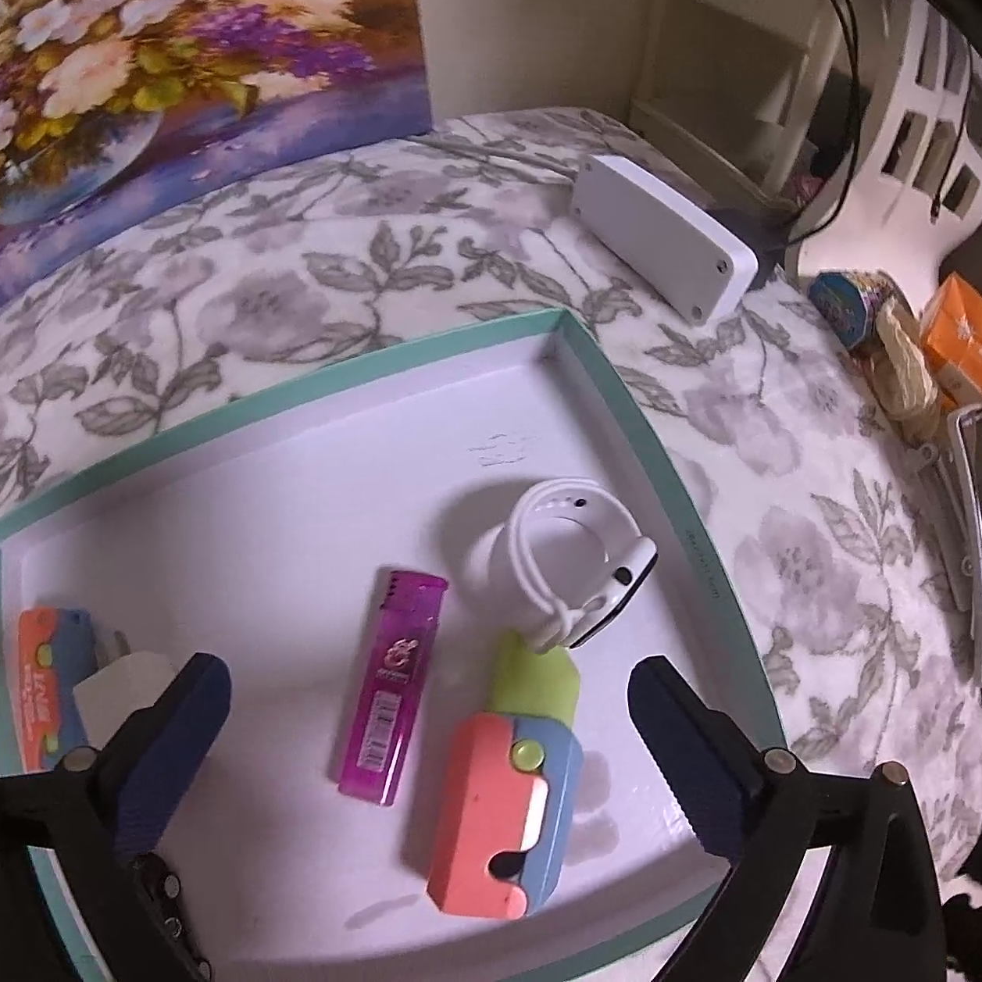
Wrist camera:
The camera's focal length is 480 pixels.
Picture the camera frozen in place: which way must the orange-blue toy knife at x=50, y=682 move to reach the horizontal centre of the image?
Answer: right
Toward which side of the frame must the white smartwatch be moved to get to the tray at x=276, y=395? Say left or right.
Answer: left
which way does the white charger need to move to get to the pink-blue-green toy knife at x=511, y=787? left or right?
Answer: right
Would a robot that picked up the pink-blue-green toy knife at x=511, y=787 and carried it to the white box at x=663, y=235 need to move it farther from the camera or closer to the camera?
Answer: farther
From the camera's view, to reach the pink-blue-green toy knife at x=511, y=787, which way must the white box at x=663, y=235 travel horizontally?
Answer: left
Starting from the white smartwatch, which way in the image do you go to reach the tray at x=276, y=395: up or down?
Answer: up
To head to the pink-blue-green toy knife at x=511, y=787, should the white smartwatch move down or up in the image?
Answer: down
